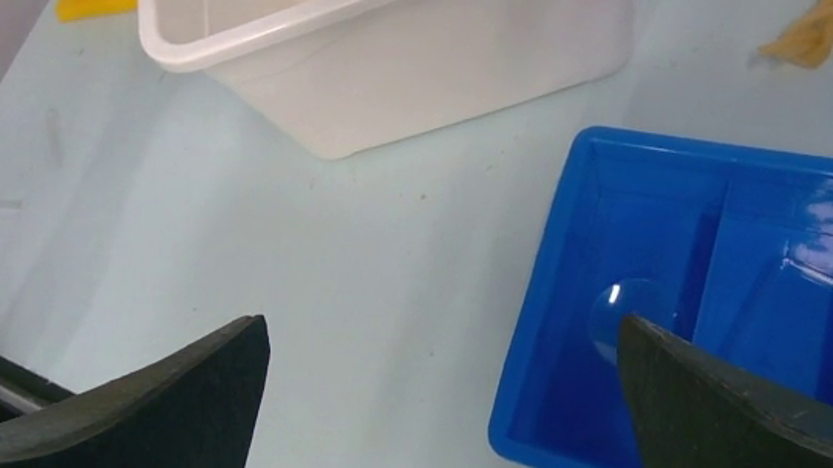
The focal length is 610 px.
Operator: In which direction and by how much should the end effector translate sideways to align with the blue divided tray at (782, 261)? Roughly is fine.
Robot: right 21 cm
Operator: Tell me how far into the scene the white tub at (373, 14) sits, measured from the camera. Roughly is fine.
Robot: 35 cm
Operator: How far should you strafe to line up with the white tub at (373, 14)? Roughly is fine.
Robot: left 4 cm
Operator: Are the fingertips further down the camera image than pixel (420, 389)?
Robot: no
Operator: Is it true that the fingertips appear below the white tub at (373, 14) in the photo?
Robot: yes
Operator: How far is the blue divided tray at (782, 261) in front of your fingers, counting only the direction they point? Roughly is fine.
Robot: 15 cm
